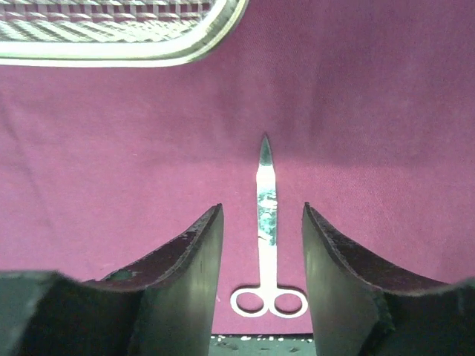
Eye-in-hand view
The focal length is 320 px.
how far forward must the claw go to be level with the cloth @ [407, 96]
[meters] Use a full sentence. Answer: To be level with the cloth, the gripper must still advance 0.044 m.
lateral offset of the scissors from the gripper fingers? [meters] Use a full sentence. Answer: The left/right displacement of the scissors relative to the tool tip is 0.004 m to the right.
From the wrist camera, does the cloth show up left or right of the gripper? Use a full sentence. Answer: To center on the cloth, the arm must translate right.
